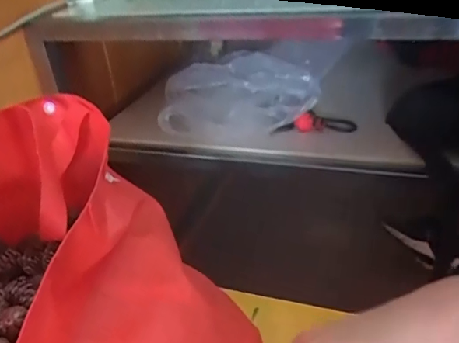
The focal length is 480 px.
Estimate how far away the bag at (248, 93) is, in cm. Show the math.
Edge pixels: (165, 98), (321, 91)
True size: about 24.2 cm
Size in pixels = sqrt((321 - 165)^2 + (98 - 91)^2) = 156 px
Distance = focal length * true size / size in pixels = 480 * 24.2 / 156 = 74.5 cm
